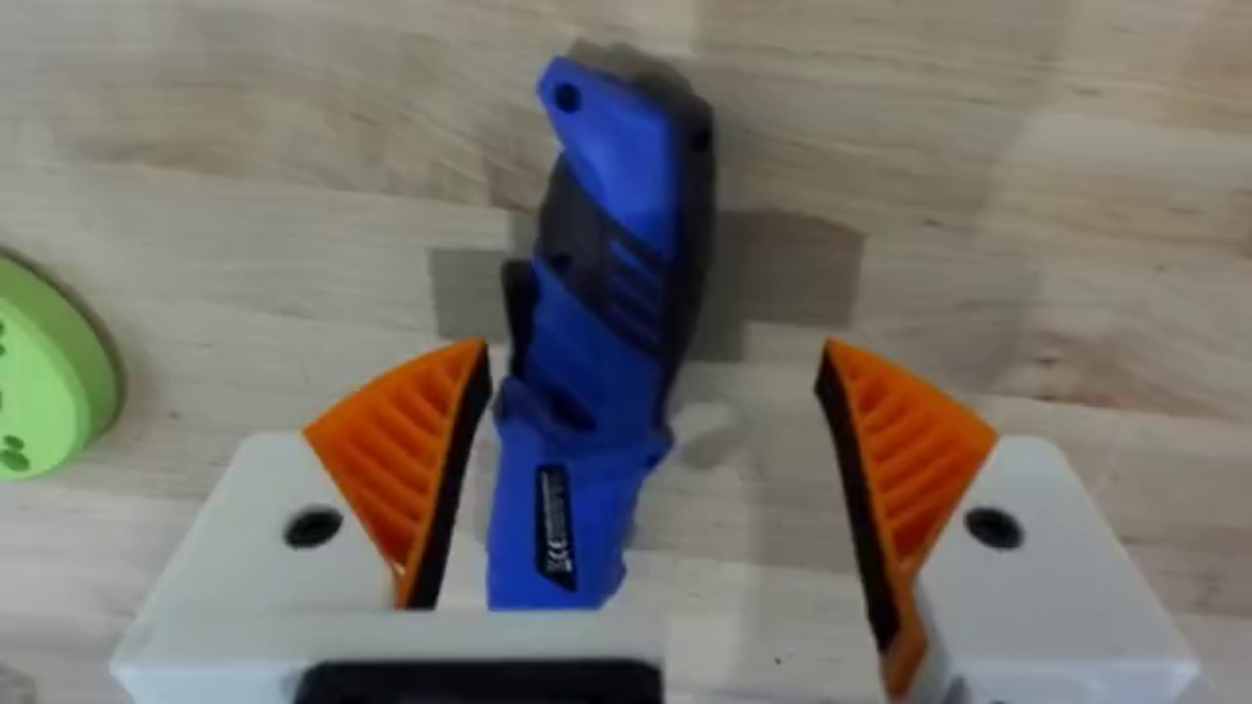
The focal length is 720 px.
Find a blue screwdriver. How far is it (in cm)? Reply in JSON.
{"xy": [595, 335], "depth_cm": 20.7}
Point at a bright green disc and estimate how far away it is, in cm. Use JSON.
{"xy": [40, 382], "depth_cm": 24.9}
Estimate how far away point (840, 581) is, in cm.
28.8
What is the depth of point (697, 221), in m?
0.197
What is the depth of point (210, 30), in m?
0.210
